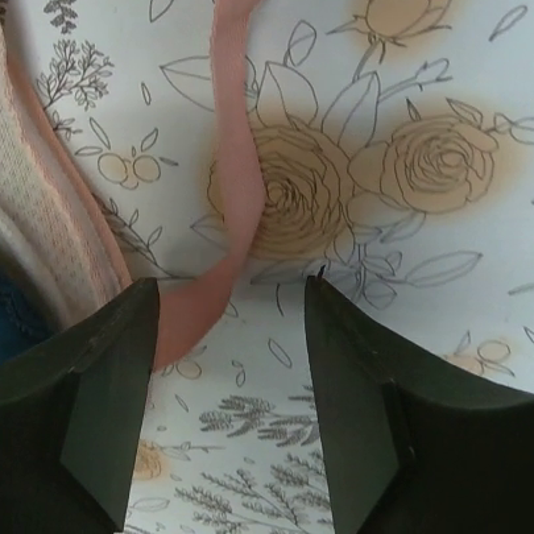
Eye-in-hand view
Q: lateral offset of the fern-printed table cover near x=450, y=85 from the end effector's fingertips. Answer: 5.0 centimeters right
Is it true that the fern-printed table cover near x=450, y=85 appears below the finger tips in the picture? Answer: no
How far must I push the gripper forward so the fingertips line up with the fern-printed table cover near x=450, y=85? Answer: 1.9 centimeters
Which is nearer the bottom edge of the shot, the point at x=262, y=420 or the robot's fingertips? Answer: the point at x=262, y=420
